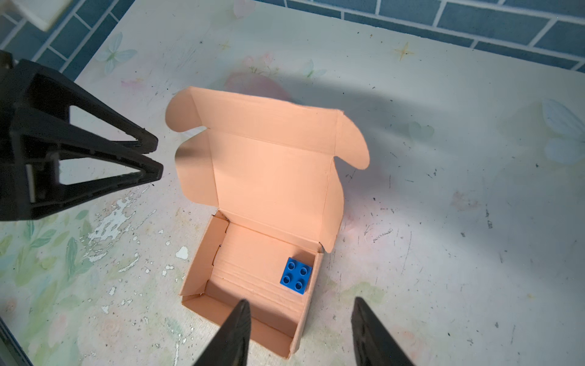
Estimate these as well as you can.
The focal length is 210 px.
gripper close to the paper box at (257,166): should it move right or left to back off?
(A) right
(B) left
(A) right
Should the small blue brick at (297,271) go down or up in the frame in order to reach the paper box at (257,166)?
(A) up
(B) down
(A) up
